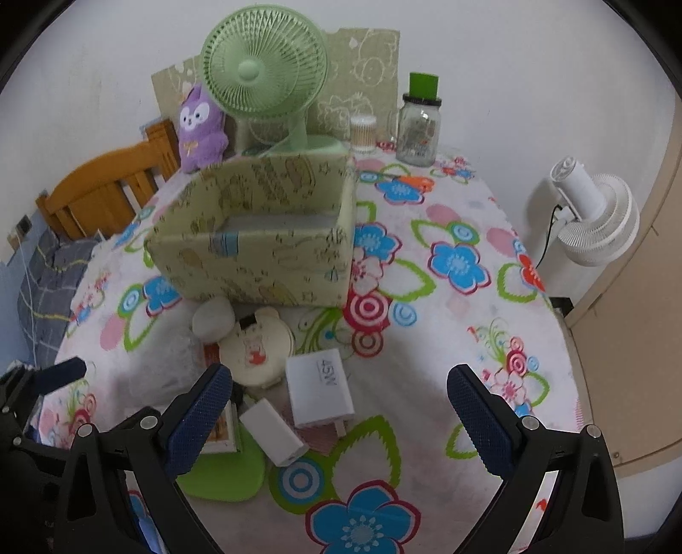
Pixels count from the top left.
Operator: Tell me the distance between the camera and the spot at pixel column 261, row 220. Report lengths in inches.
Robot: 13.4
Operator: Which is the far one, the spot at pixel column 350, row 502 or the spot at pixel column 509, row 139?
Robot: spot at pixel column 509, row 139
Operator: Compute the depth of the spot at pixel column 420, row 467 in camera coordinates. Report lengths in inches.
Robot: 6.6
